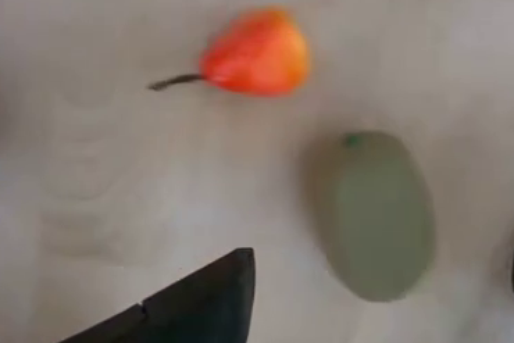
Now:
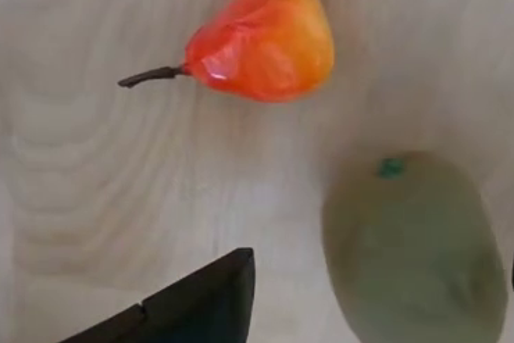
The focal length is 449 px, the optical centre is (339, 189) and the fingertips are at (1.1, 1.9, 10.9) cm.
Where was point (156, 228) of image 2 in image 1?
[165, 209]
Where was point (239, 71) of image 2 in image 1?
[245, 75]
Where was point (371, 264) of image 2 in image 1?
[345, 213]
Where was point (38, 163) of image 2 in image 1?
[73, 157]
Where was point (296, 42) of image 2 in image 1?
[284, 55]
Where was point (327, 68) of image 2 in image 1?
[305, 73]
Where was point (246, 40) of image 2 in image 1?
[250, 54]
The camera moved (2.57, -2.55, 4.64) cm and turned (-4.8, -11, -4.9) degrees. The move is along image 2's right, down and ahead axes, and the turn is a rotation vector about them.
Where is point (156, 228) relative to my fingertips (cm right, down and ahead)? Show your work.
In image 1: (165, 209)
Lens distortion: small
With the camera's turn undone = (165, 209) rotated by (4.8, 11, 4.9) degrees = (259, 161)
Parallax in x = 259 − 156 = 103 px
Pixels from centre = 259 − 339 = -80 px
Depth = (focal length × move right − pixels from centre × move ahead) ÷ parallax = (449 × 2.57 − (-80) × 4.64) ÷ 103 = (1153.93 − (-371.2)) ÷ 103 = 1525.13 ÷ 103 = 14.8 cm
Right of the camera = (x − centre x) × depth ÷ focal length = (156 − 339) × 14.8 ÷ 449 = -6.0 cm
Down from the camera = (y − centre y) × depth ÷ focal length = (228 − 189) × 14.8 ÷ 449 = 1.3 cm
Offset = (right, down, depth) − fingertips = (-6.0, 1.3, 14.8) − (1.1, 1.9, 10.9) = (-7.1, -0.6, 3.9) cm
Between the fingers? no
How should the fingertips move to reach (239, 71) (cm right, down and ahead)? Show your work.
In image 1: (245, 75)
Lens distortion: small
With the camera's turn undone = (245, 75) rotated by (4.8, 11, 4.9) degrees = (343, 33)
Parallax in x = 343 − 239 = 104 px
Pixels from centre = 343 − 339 = 4 px
Depth = (focal length × move right − pixels from centre × move ahead) ÷ parallax = (449 × 2.57 − 4 × 4.64) ÷ 104 = (1153.93 − 18.56) ÷ 104 = 1135.37 ÷ 104 = 10.9 cm
Right of the camera = (x − centre x) × depth ÷ focal length = (239 − 339) × 10.9 ÷ 449 = -2.4 cm
Down from the camera = (y − centre y) × depth ÷ focal length = (71 − 189) × 10.9 ÷ 449 = -2.9 cm
Offset = (right, down, depth) − fingertips = (-2.4, -2.9, 10.9) − (1.1, 1.9, 10.9) = (-3.5, -4.8, 0.0) cm
Between the fingers? no
